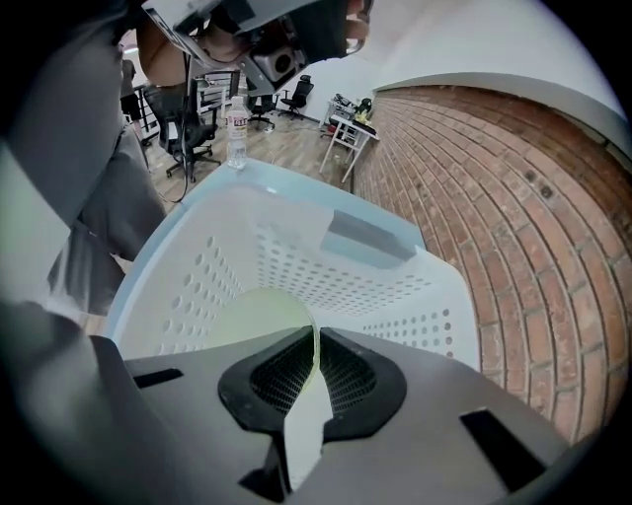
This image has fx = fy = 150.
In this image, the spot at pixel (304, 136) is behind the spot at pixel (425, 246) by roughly 1.89 m.
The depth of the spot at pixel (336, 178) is 1.89 m.
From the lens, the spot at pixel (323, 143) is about 2.44 m away.
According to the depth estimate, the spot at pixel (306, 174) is 1.73 m from the camera.
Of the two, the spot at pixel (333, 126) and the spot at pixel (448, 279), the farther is the spot at pixel (333, 126).
